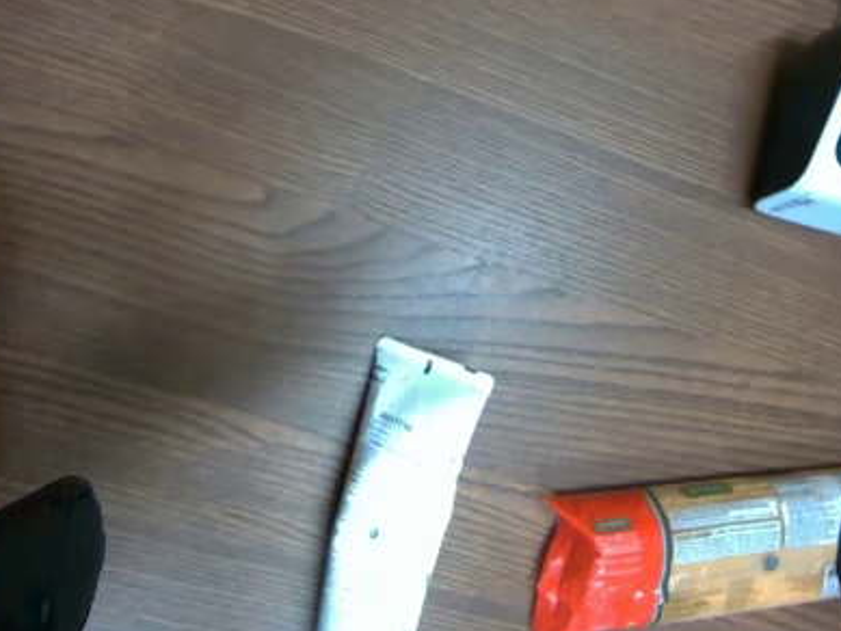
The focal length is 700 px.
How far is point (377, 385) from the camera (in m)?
0.40
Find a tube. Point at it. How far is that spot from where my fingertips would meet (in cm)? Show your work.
Where the fingertips would meet: pixel (453, 519), depth ≈ 9.5 cm
Tube: pixel (424, 400), depth ≈ 39.1 cm
Forward = object depth - fingertip depth = 39.1 - 9.5 = 29.6 cm
Right of the fingertips ≈ -1.9 cm
Down from the fingertips ≈ 3.9 cm
Distance = √(forward² + right² + down²) = √(29.6² + (-1.9)² + 3.9²) = 29.9 cm
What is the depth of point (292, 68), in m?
0.39
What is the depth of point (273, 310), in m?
0.39
